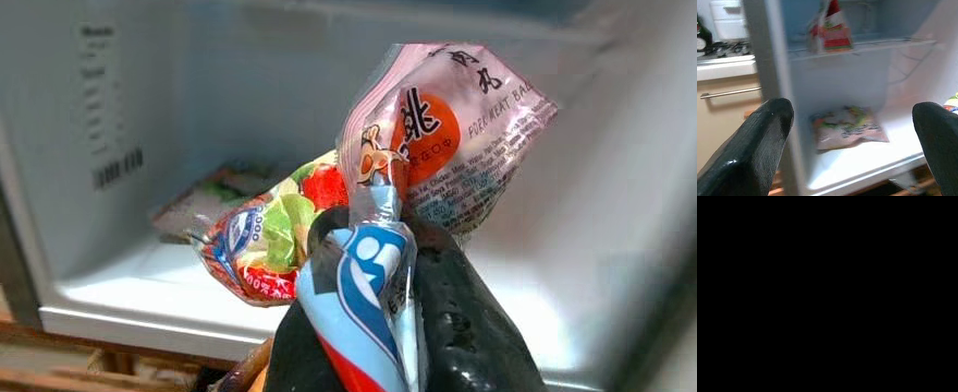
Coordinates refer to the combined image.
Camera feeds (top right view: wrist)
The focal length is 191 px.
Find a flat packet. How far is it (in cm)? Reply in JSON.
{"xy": [848, 126], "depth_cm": 41.3}
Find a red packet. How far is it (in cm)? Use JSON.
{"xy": [829, 20], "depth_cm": 32.4}
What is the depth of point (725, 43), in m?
0.89
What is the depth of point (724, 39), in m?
0.89
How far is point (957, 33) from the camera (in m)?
0.36
